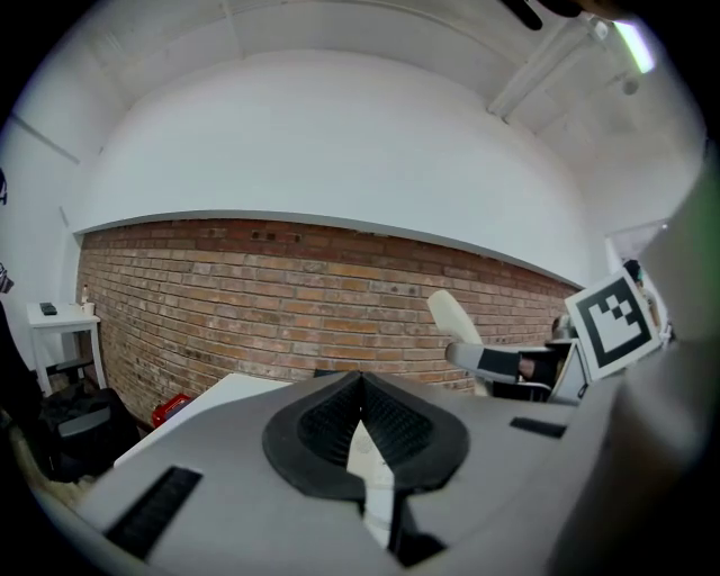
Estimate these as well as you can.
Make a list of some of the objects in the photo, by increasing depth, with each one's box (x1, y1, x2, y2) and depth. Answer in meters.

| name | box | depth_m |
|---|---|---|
| white office chair | [428, 290, 552, 400] | 0.128 |
| small white table | [114, 374, 291, 466] | 0.523 |

